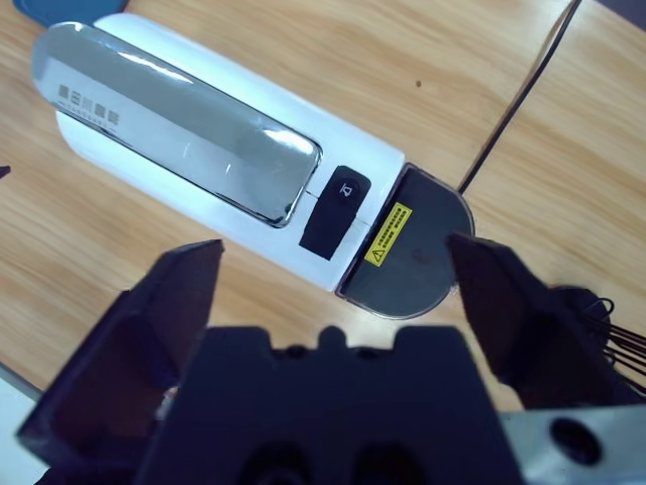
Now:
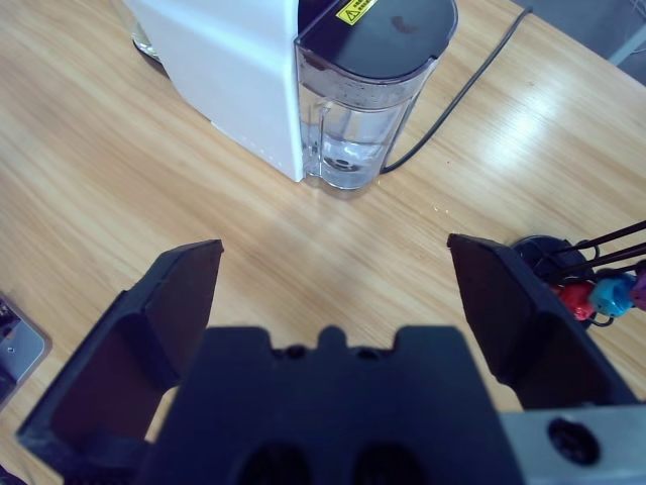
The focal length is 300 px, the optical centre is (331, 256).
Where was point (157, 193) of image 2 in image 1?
[228, 288]
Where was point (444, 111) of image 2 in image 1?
[472, 164]
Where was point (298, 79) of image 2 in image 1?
[337, 286]
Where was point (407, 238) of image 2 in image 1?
hidden
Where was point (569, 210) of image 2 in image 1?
[595, 253]
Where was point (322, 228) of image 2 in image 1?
hidden
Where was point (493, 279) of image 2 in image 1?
on the gripper
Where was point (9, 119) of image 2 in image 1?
[85, 237]
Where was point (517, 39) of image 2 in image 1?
[563, 42]
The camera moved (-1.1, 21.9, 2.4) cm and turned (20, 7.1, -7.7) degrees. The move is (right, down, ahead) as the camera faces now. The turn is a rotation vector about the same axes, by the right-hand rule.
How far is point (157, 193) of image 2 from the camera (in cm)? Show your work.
Same point in image 1: (228, 288)
Lens distortion: small
With the camera's turn undone = (228, 288) rotated by (-20, -7.1, 7.7) degrees = (159, 388)
Shift in y = 388 − 193 = 195 px
Pixels from centre = 388 − 256 = 132 px
Depth = (focal length × move down − pixels from centre × move ahead) ÷ shift = (300 × 21.9 − 132 × 2.4) ÷ 195 = (6570 − 316.8) ÷ 195 = 6253.2 ÷ 195 = 32.1 cm
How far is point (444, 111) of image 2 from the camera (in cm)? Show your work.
Same point in image 1: (472, 164)
Lens distortion: small
With the camera's turn undone = (472, 164) rotated by (-20, -7.1, 7.7) degrees = (428, 289)
Shift in y = 289 − 111 = 178 px
Pixels from centre = 289 − 256 = 33 px
Depth = (focal length × move down − pixels from centre × move ahead) ÷ shift = (300 × 21.9 − 33 × 2.4) ÷ 178 = (6570 − 79.2) ÷ 178 = 6490.8 ÷ 178 = 36.5 cm
